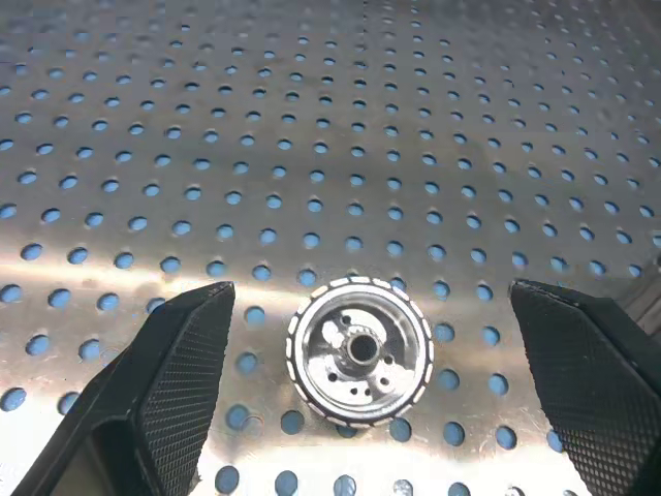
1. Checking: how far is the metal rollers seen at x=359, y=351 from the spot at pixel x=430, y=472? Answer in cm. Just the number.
4.4
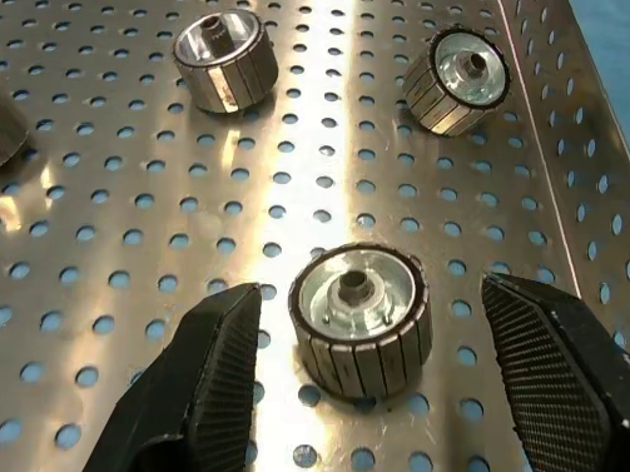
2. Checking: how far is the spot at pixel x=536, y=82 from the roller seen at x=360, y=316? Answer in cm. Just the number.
13.8
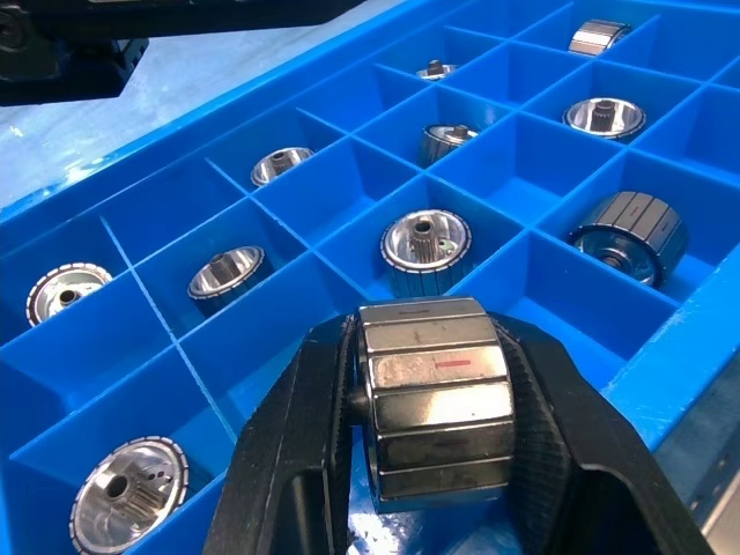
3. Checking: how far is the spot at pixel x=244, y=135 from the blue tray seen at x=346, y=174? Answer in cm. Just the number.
5.6
